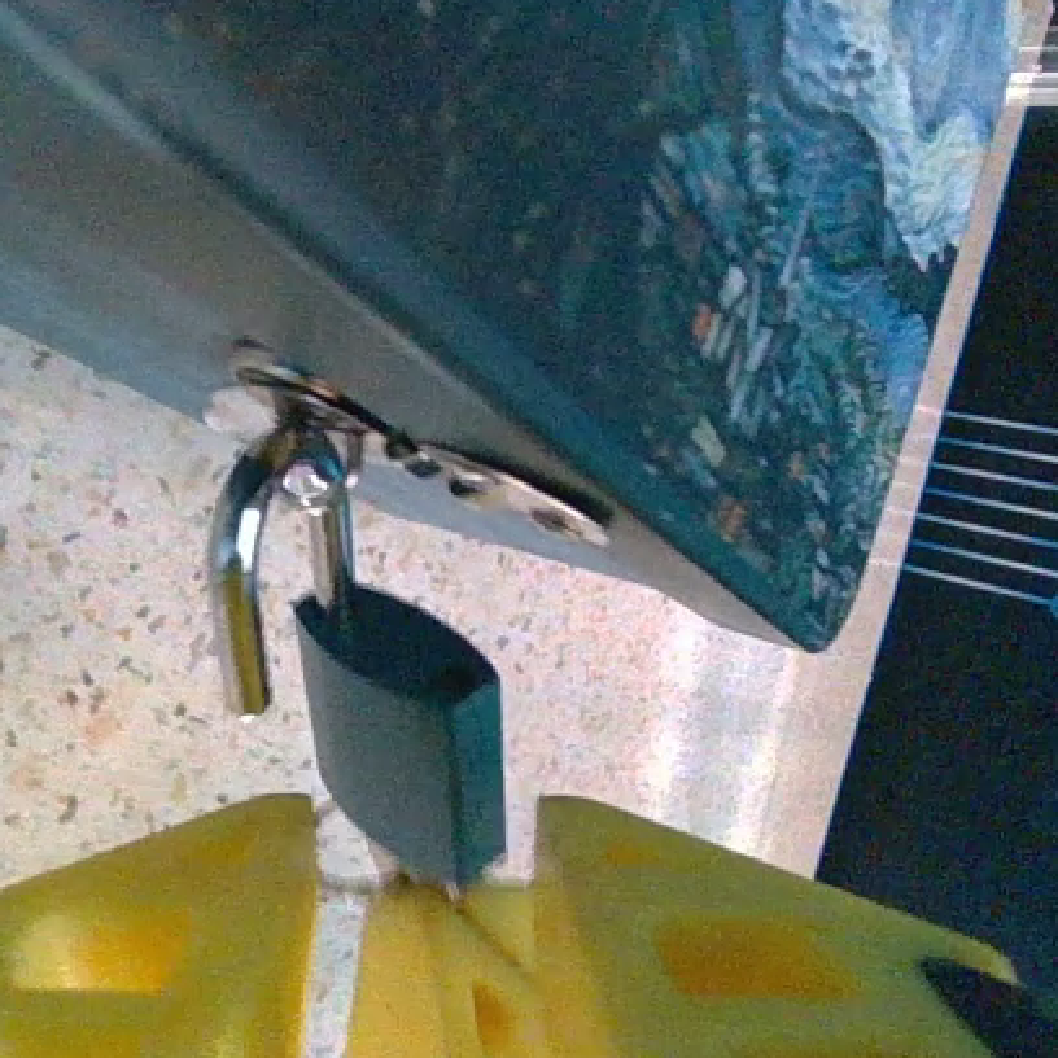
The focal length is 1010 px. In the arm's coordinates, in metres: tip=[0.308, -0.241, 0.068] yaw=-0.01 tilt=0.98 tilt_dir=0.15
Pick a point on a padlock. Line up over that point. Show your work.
Padlock: at (400, 693)
Going straight down, the gripper lands at: (354, 816)
Error right in the image: about 0.003 m
Error up in the image: about 0.013 m
Image right, in the arm's axes = (cos(yaw), sin(yaw)) = (cos(-0.01), sin(-0.01)) = (1.000, -0.010)
Image up, in the arm's axes = (-sin(yaw), cos(yaw)) = (0.010, 1.000)
Move = error right * image right + error up * image up = 0.003 * (1.000, -0.010) + 0.013 * (0.010, 1.000) = (0.003, 0.013) m
Target = tip + move = (0.308, -0.241) + (0.003, 0.013) = (0.311, -0.228) m
Length of the move = sqrt(0.003^2 + 0.013^2) = 0.013 m
Lined up already (within 0.02 m)? 0.013 < 0.02, so yes
